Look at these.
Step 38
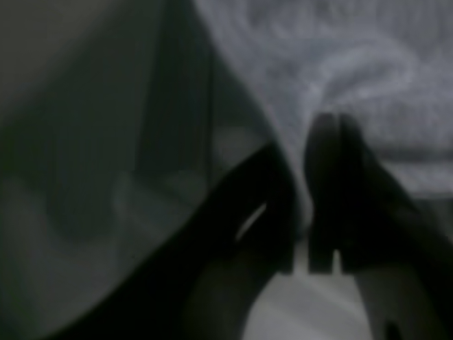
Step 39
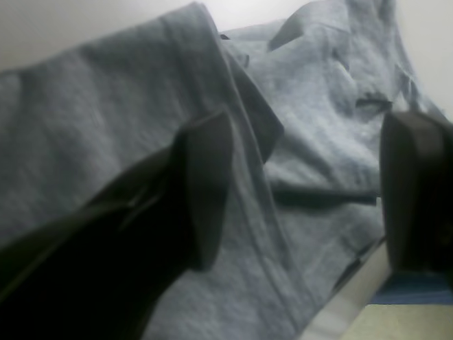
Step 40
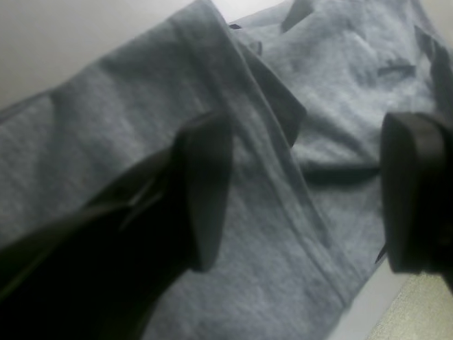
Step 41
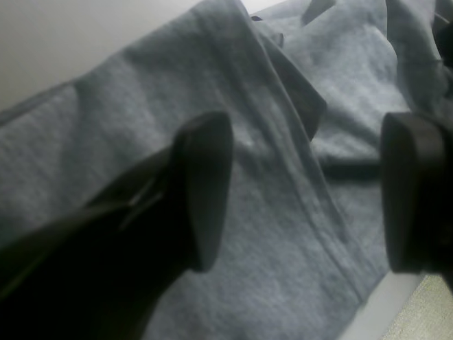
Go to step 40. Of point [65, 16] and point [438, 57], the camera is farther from point [438, 57].
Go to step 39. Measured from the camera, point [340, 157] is 24 cm away.
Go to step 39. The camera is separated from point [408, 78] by 29 cm.
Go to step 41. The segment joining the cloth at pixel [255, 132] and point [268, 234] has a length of 6 cm.
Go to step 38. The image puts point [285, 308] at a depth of 15 cm.
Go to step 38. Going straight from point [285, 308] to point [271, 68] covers 9 cm.
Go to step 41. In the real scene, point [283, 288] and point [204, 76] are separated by 12 cm, point to point.
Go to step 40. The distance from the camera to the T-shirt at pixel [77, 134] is 18 cm.
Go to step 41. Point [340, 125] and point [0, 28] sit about 17 cm from each other.
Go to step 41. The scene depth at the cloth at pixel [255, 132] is 20 cm.
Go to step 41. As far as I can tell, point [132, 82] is 19 cm from the camera.
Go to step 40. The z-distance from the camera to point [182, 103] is 20 cm.
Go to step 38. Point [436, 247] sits 6 cm from the camera.
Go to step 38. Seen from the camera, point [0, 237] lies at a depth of 14 cm.
